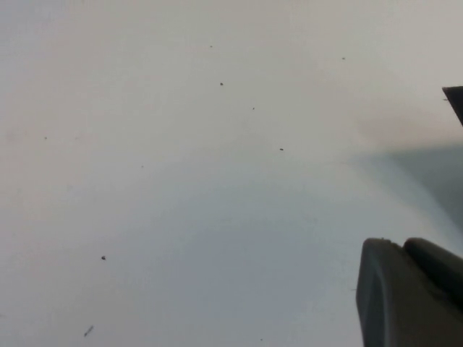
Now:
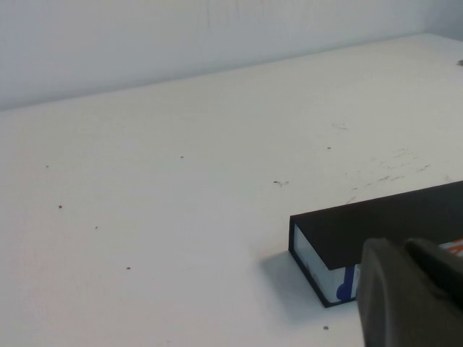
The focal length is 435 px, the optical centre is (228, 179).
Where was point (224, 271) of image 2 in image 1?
[376, 165]
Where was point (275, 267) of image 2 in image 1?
[435, 173]
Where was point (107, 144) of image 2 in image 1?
[268, 24]
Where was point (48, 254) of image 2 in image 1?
[205, 114]
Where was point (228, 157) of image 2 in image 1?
[396, 57]
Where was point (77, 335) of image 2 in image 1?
[226, 186]
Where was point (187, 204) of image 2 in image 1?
[345, 95]
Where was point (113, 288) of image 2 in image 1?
[262, 155]
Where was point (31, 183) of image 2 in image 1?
[193, 49]
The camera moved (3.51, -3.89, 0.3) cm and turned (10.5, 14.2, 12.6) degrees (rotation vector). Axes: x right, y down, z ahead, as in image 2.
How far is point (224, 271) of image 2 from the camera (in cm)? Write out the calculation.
In image 1: (376, 165)
Lens distortion: small
Without the rotation = (376, 165) rotated by (-10.5, -14.2, -12.6) degrees = (266, 225)
Parallax in y = 225 - 271 = -46 px
Pixels from centre = 225 - 179 = 46 px
Depth = (focal length * move down - pixels from centre * move ahead) / parallax = (435 * (-3.89) - 46 * 0.3) / (-46) = (-1692.15 - 13.8) / (-46) = -1705.95 / (-46) = 37.1 cm
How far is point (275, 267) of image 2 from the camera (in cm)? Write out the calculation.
In image 1: (435, 173)
Lens distortion: small
Without the rotation = (435, 173) rotated by (-10.5, -14.2, -12.6) degrees = (319, 220)
Parallax in y = 220 - 267 = -47 px
Pixels from centre = 220 - 179 = 41 px
Depth = (focal length * move down - pixels from centre * move ahead) / parallax = (435 * (-3.89) - 41 * 0.3) / (-47) = (-1692.15 - 12.3) / (-47) = -1704.45 / (-47) = 36.3 cm
